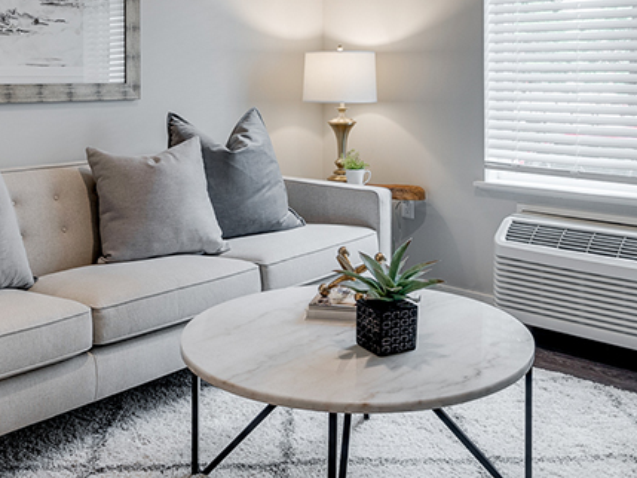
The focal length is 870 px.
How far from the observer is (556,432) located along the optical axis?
268 centimetres

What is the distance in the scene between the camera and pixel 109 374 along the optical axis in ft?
8.50

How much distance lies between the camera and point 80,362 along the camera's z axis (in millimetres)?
2517

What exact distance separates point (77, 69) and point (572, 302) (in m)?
2.15

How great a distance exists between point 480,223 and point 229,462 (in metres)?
1.98

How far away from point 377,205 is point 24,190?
144 cm

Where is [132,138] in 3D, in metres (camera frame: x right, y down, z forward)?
(-0.78, -0.43, 3.66)

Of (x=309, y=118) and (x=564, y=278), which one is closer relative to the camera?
(x=564, y=278)

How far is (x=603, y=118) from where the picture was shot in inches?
140

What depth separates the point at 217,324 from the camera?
7.37ft

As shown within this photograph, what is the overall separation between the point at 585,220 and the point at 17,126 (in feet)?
7.48

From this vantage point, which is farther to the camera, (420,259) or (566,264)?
(420,259)

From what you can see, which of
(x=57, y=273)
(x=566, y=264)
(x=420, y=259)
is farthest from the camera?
(x=420, y=259)

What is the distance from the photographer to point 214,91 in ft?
13.1

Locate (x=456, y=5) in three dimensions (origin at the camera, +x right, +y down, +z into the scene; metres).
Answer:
(0.64, -1.08, 3.96)

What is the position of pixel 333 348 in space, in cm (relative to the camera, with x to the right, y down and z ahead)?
(4, 26, 207)

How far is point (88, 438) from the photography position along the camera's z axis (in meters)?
2.65

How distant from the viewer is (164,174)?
3.14 metres

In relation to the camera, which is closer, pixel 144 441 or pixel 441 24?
pixel 144 441

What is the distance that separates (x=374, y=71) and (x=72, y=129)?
151 centimetres

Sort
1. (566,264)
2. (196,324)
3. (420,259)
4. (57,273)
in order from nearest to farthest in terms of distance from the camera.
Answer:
1. (196,324)
2. (57,273)
3. (566,264)
4. (420,259)

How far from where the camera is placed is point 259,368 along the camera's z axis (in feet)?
6.31

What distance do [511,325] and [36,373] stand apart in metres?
1.28
